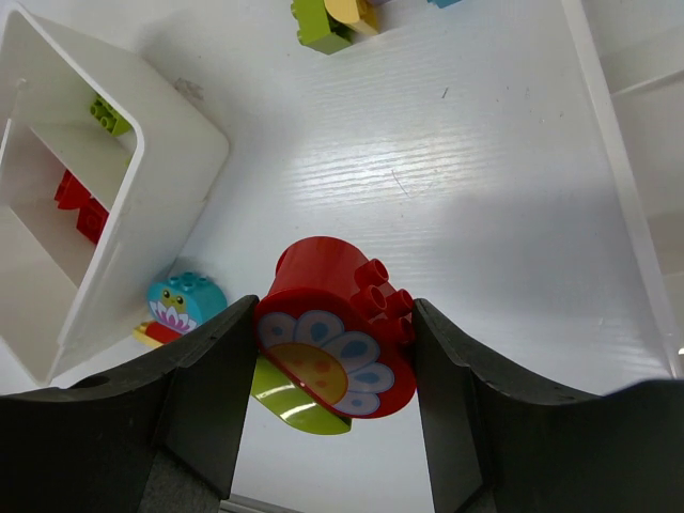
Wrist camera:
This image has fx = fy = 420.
Tell me the distance from the viewpoint to the spot at pixel x=66, y=298. -> Depth: 41.8 centimeters.
Quick check: how far is the spot at pixel x=430, y=439 from the spot at pixel x=66, y=298? -> Around 43.5 centimeters.
If I'm looking through this camera, how far away is the spot at pixel x=381, y=92? -> About 26.9 centimeters from the camera.
What's the straight distance from the spot at pixel x=204, y=206 over to the spot at pixel x=659, y=165? -> Straight line: 31.4 centimeters.
From where the camera is, is the spot at pixel x=659, y=165 the more distant one compared to the spot at pixel x=362, y=255? (Y/N) -> Y
The spot at pixel x=552, y=353 closer than the spot at pixel x=204, y=206? (Y/N) -> Y
Tell me how far into the scene the spot at pixel x=430, y=439 sits, measured from the camera. -> It's roughly 11.1 centimeters from the lens.
